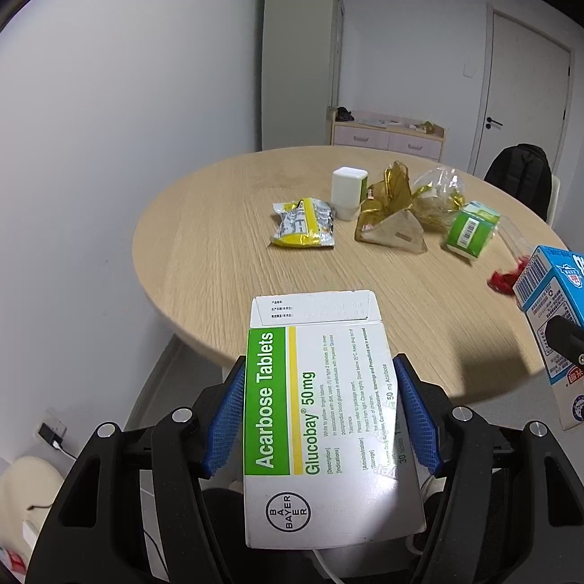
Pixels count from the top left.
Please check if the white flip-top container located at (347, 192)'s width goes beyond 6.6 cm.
no
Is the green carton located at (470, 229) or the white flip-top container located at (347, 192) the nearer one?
The green carton, I think.
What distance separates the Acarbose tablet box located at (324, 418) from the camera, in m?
Roughly 0.092 m from the viewpoint.
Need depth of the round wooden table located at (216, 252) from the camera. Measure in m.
It's 0.300 m away.
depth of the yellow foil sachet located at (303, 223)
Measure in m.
It's roughly 0.317 m from the lens.
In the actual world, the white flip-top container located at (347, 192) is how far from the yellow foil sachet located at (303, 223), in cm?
approx 7.6 cm
